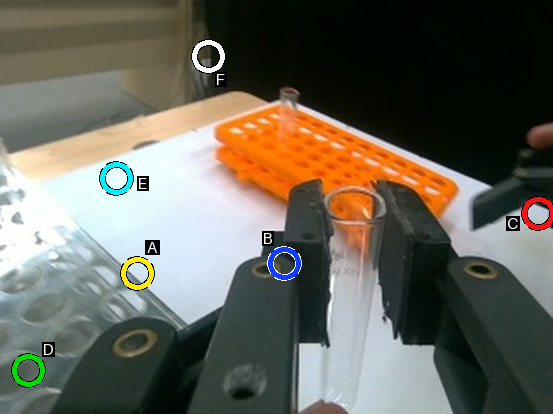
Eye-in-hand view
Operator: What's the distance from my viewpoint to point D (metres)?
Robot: 0.158 meters
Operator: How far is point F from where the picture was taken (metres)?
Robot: 1.798 meters
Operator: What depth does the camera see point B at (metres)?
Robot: 0.076 meters
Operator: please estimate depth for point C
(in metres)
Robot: 0.438 meters
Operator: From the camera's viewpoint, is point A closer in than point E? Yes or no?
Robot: Yes
